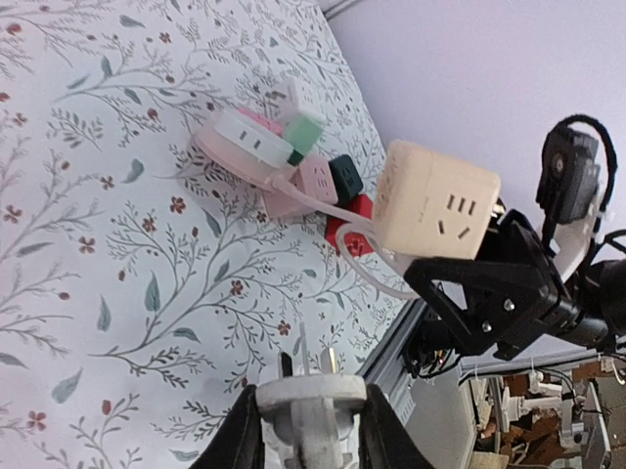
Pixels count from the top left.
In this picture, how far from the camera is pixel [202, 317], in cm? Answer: 27.4 cm
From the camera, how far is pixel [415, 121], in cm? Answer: 71.6 cm
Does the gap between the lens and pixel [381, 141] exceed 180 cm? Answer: nope
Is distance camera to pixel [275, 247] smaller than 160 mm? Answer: nope
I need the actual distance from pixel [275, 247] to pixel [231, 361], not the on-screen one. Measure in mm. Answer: 136 mm
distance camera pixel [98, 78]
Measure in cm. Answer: 23.9 cm
